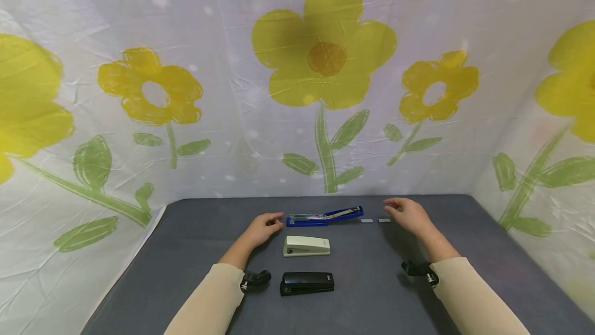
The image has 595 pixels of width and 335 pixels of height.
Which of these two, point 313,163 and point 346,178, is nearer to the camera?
point 313,163

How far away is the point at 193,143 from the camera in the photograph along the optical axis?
577mm

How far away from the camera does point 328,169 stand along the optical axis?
66.9 cm

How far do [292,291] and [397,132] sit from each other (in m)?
0.50

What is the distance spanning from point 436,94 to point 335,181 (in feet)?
1.21

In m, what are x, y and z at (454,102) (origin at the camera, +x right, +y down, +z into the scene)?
(0.368, -0.177, 0.542)

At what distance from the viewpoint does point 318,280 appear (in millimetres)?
487

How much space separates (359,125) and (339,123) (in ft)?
0.20

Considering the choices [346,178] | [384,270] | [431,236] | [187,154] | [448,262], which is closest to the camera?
[448,262]

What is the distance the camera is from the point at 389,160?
0.66m

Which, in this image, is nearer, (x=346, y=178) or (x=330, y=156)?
(x=330, y=156)

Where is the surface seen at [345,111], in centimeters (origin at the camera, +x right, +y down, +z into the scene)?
(10.2, -14.8, 53.0)

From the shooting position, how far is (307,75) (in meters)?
0.46

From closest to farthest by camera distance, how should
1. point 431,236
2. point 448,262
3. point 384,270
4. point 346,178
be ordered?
point 448,262 → point 431,236 → point 384,270 → point 346,178

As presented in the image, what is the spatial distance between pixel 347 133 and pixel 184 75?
15.47 inches

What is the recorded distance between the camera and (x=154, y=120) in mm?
512

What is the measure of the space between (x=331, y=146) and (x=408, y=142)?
8.55 inches

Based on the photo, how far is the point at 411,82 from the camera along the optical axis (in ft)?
1.64

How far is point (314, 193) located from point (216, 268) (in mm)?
389

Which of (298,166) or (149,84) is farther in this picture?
(298,166)

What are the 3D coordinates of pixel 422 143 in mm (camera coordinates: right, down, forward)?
(335, -75, 622)

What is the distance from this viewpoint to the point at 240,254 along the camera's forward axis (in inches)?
19.33

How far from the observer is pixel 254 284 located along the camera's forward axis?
0.47 metres
